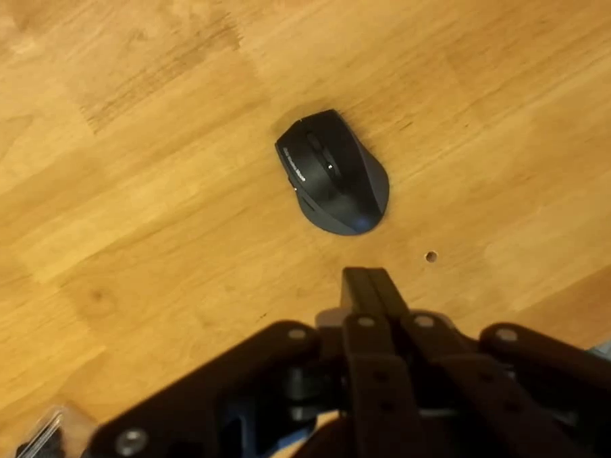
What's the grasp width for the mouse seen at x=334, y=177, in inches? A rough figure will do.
3 inches
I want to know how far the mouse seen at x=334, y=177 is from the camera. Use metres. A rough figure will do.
0.37 metres
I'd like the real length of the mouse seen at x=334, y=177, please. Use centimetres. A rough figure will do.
10 centimetres
